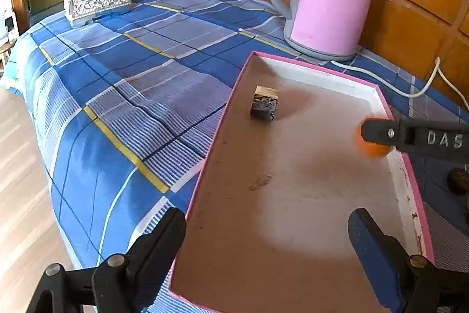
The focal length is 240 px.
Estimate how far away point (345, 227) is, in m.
0.186
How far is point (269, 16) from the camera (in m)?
0.521
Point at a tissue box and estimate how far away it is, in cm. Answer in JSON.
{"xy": [86, 0], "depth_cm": 36.4}
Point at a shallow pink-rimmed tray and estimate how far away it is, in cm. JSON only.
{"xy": [267, 250], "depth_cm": 16.2}
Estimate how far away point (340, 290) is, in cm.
14.7
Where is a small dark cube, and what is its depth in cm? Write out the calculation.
Location: (264, 98)
Opposite edges: (261, 118), (268, 87)
Apparent span = √((268 - 261)² + (118 - 87)²) = 32 px
True span ≈ 3.3 cm
Depth = focal length × true span / apparent span = 240 × 3.3 / 32 = 24.8 cm
